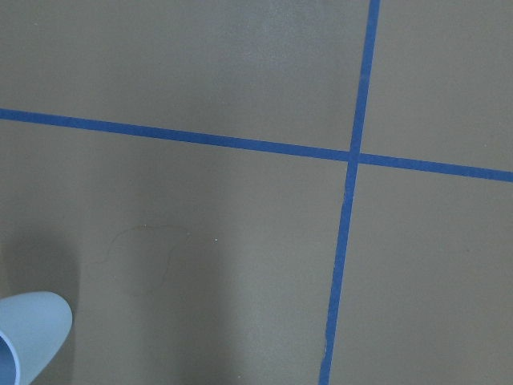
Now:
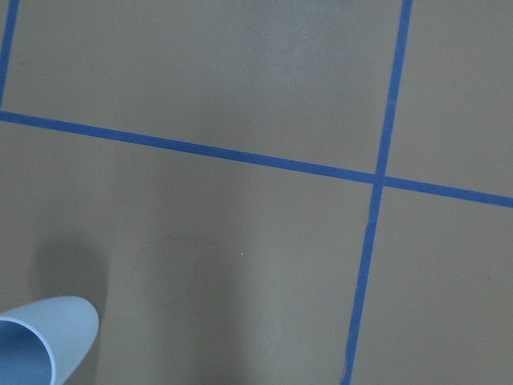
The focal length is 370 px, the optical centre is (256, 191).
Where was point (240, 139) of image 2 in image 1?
[210, 122]
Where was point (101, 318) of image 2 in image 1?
[74, 313]
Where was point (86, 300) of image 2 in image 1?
[56, 294]
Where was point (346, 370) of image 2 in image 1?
[328, 352]
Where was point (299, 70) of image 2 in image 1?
[267, 47]
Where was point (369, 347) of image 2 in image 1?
[349, 327]
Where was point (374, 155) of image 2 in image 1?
[348, 132]
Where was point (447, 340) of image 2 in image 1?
[427, 316]
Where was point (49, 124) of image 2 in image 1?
[8, 114]
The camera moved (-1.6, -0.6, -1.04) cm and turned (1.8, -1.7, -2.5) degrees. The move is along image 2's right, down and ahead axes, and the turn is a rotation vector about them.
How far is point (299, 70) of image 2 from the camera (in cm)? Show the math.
Match in image 1: (267, 47)
Lens distortion: small
Without the rotation = (267, 47) rotated by (-1.8, 1.7, 2.5) degrees = (284, 61)
Shift in x = 284 − 299 = -15 px
Pixels from centre = 284 − 256 = 28 px
Depth = (focal length × move right − pixels from centre × move ahead) ÷ shift = (370 × (-1.6) − 28 × (-1.04)) ÷ (-15) = (-592 − (-29.12)) ÷ (-15) = -562.88 ÷ (-15) = 37.5 cm
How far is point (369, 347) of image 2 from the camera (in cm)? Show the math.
Match in image 1: (349, 327)
Lens distortion: small
Without the rotation = (349, 327) rotated by (-1.8, 1.7, 2.5) degrees = (356, 346)
Shift in x = 356 − 369 = -13 px
Pixels from centre = 356 − 256 = 100 px
Depth = (focal length × move right − pixels from centre × move ahead) ÷ shift = (370 × (-1.6) − 100 × (-1.04)) ÷ (-13) = (-592 − (-104)) ÷ (-13) = -488 ÷ (-13) = 37.5 cm
